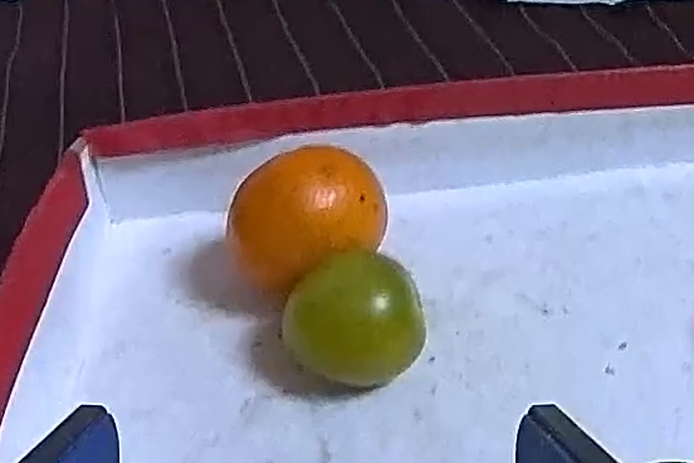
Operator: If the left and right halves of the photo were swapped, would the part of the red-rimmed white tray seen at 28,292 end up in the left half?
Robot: No.
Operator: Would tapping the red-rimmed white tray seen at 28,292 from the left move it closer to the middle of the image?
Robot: Yes.
